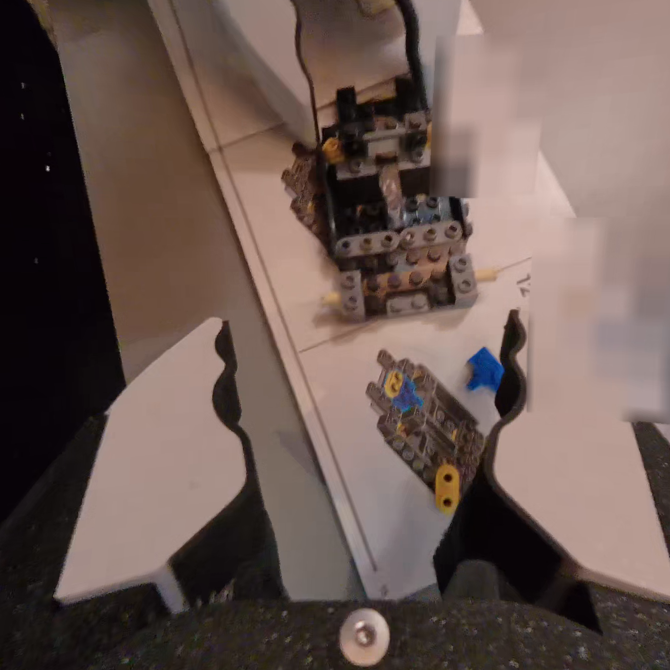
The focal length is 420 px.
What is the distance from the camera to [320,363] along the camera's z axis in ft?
0.537

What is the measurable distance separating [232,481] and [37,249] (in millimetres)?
171

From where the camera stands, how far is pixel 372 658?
0.165 feet

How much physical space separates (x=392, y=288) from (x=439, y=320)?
0.87 inches

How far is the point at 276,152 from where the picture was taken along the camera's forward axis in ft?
0.606

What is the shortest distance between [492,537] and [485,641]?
2.4cm

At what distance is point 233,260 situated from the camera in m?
0.180

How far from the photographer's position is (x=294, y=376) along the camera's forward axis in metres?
0.164

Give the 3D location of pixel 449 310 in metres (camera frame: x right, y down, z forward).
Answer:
(0.045, -0.010, 0.159)

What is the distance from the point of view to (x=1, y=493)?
17.7 centimetres

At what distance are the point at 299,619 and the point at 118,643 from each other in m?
0.023

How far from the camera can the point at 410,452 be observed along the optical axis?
0.151 meters

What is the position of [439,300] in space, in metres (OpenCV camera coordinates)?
(0.040, -0.013, 0.156)

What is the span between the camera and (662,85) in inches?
6.54

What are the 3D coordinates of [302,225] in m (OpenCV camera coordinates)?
(-0.012, -0.045, 0.176)

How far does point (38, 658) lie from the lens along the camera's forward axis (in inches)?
2.14
